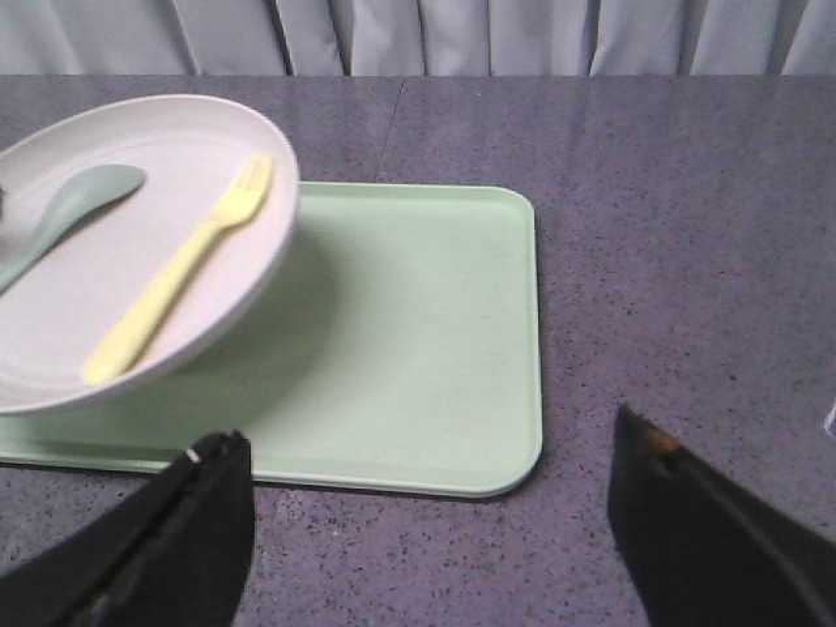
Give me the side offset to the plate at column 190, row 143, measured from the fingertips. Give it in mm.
Centering the tool tip on the plate at column 190, row 143 calls for a sideways translation of 152 mm left.

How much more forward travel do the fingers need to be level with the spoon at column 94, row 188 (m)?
Moving straight along its axis, the tool tip reaches the level of the spoon at column 94, row 188 after 0.306 m.

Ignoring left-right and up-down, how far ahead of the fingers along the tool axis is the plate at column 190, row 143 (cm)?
In the gripper's forward direction, the gap from the tips to the plate at column 190, row 143 measures 33.2 cm.

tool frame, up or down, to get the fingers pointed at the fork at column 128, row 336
In the gripper's frame, pointing straight at the fork at column 128, row 336 requires the gripper to move down.

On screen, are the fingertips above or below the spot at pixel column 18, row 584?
The fingertips appear above the spot at pixel column 18, row 584 in the picture.

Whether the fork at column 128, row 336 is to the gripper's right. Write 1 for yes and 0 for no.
0

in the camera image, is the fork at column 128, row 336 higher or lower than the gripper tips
The fork at column 128, row 336 is higher in the camera image.

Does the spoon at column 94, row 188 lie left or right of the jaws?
For alignment with the spoon at column 94, row 188, the direction of travel is left.

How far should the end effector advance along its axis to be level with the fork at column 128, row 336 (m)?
The gripper's remaining advance to be level with the fork at column 128, row 336 is 0.201 m.

